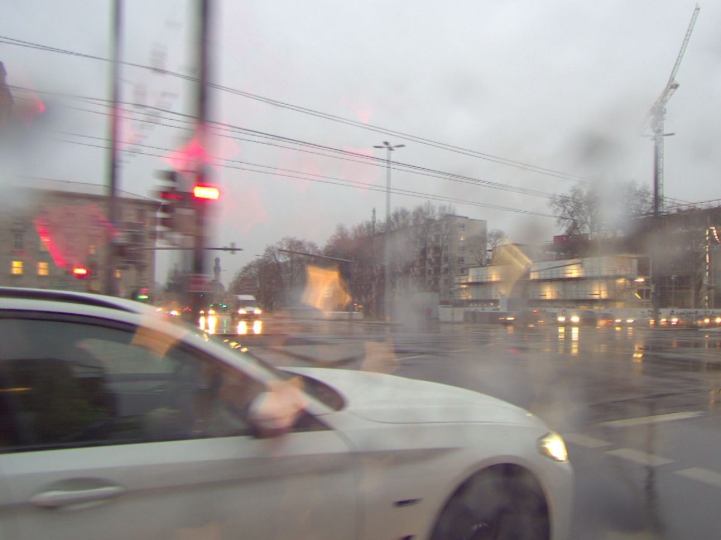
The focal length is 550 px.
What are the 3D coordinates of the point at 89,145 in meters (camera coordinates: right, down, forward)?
(-8.70, -3.86, 19.02)

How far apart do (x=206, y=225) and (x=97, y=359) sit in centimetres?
745

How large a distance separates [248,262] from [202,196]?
7460 millimetres

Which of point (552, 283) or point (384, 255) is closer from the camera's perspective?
point (384, 255)

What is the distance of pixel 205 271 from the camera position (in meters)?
10.3

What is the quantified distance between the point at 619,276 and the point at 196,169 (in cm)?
6923

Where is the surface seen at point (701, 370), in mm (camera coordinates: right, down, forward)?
(24473, 6896, 36823)

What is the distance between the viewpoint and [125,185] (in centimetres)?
1954

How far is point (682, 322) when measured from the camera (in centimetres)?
4136

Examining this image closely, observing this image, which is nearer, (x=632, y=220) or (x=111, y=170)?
(x=111, y=170)

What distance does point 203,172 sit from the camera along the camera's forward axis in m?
10.4

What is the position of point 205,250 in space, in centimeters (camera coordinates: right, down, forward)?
(-276, -32, 1032)

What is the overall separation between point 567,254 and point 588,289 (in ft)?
19.7

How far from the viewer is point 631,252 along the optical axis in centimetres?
6882

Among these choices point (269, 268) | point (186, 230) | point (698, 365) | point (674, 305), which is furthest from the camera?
point (674, 305)

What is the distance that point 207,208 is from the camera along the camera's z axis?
10.1 metres

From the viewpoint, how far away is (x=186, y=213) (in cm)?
1021

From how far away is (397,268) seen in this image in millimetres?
43997

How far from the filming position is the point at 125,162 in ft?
63.9

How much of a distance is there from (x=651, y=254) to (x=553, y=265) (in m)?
35.6

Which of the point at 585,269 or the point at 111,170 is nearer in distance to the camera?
the point at 111,170

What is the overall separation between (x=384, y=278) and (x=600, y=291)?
37.6 m

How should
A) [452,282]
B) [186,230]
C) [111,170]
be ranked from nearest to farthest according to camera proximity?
[186,230]
[111,170]
[452,282]
